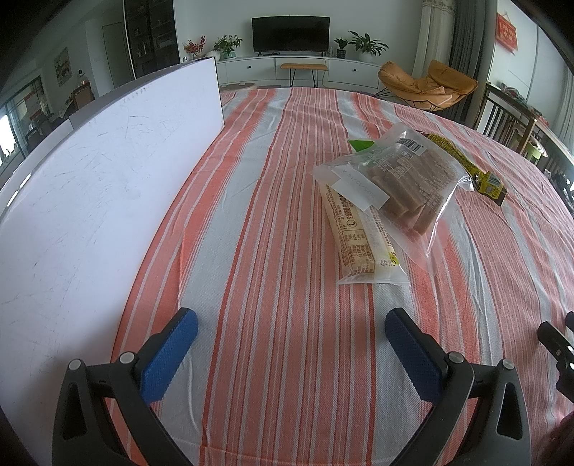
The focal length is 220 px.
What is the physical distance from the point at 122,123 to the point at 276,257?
0.439ft

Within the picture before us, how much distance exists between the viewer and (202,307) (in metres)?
0.117

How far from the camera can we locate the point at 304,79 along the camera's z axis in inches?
75.79

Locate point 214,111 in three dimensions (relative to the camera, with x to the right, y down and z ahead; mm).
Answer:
(-83, -149, 201)

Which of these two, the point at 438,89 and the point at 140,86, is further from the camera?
the point at 438,89

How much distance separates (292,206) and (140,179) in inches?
4.42

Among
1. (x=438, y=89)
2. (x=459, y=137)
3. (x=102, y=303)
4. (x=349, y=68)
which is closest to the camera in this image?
(x=102, y=303)

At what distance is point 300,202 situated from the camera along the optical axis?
159mm

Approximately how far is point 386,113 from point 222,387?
389 mm

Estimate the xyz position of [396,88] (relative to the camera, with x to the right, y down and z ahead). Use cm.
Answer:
(81.8, -119.7, 120.6)

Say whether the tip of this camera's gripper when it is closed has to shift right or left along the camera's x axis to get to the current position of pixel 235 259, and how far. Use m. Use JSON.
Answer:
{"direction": "left", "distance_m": 0.033}

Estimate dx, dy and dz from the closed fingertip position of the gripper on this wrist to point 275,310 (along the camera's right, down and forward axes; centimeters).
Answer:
(-0.7, 0.0, -1.4)

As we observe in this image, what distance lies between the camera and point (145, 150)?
121mm

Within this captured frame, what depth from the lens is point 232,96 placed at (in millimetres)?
313

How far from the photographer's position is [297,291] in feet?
0.400

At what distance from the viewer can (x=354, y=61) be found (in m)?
1.677

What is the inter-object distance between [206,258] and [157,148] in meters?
0.093

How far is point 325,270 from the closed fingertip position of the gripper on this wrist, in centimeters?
3.0

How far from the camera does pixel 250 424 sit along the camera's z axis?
8.1cm

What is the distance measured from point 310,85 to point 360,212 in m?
2.545

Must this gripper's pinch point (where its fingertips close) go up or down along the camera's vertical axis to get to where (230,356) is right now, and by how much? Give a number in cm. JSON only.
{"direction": "down", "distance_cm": 2.3}

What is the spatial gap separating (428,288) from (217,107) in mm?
264

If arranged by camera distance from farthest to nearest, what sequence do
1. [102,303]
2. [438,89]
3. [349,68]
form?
1. [349,68]
2. [438,89]
3. [102,303]

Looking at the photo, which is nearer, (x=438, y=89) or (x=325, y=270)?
(x=325, y=270)

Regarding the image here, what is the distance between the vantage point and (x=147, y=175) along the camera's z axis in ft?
0.422

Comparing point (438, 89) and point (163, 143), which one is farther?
point (438, 89)

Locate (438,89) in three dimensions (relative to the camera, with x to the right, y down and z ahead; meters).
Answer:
(1.089, -1.139, 1.012)
